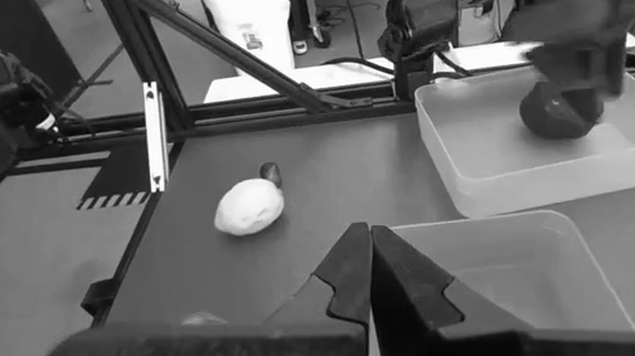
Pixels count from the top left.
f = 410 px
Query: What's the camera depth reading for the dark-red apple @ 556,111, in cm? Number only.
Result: 45.4
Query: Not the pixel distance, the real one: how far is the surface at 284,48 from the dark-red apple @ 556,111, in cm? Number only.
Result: 207.5
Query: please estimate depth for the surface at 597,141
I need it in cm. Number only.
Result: 48.5
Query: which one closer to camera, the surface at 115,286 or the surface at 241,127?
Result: surface at 115,286
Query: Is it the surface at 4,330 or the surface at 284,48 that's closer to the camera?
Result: surface at 4,330
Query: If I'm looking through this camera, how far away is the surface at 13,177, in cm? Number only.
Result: 223.7
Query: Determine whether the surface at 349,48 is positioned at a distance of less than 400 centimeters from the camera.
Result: yes
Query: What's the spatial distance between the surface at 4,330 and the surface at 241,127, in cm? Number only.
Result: 146.2
